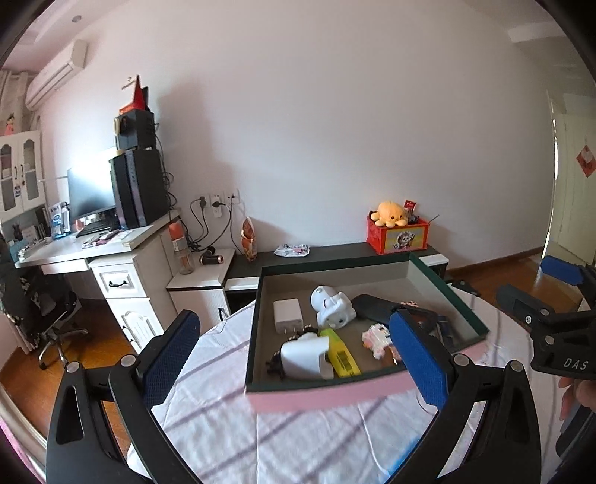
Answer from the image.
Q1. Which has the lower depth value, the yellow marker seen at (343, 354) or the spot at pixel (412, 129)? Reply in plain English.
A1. Of the yellow marker seen at (343, 354) and the spot at pixel (412, 129), the lower depth value goes to the yellow marker seen at (343, 354).

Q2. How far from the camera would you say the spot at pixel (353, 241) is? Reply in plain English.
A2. The camera is separated from the spot at pixel (353, 241) by 137.1 cm.

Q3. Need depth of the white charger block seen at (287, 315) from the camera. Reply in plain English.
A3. The white charger block seen at (287, 315) appears at a camera distance of 31.5 cm.

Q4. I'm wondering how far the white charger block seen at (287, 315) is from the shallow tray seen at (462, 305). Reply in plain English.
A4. A straight line from the shallow tray seen at (462, 305) to the white charger block seen at (287, 315) would be 24.8 cm long.

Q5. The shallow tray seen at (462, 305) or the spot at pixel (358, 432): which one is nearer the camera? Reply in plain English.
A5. Of the shallow tray seen at (462, 305) and the spot at pixel (358, 432), the shallower in depth is the spot at pixel (358, 432).

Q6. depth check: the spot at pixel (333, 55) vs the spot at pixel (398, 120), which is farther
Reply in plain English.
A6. As for the spot at pixel (333, 55) and the spot at pixel (398, 120), the farther away is the spot at pixel (398, 120).

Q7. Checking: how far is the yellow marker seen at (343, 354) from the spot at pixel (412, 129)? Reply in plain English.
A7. The estimated distance from the spot at pixel (412, 129) to the yellow marker seen at (343, 354) is 138.9 cm.

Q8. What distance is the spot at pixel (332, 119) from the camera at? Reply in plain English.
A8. The spot at pixel (332, 119) has a depth from the camera of 110.7 cm.

